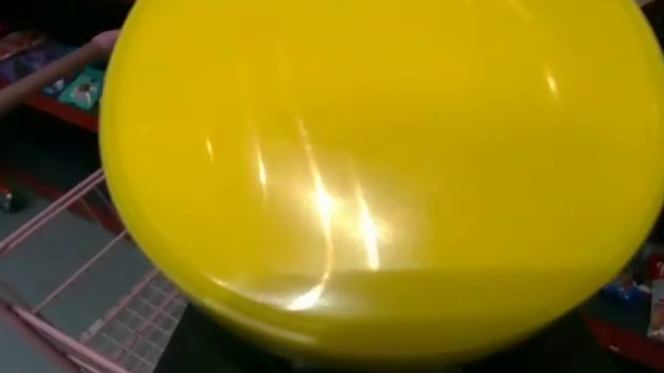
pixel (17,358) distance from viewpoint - 127 cm.
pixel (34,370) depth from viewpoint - 124 cm.
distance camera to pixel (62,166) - 158 cm.
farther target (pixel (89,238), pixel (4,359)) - Pixel (89,238).
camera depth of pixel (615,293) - 81 cm.
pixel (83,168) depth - 157 cm.
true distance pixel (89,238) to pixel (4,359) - 41 cm.
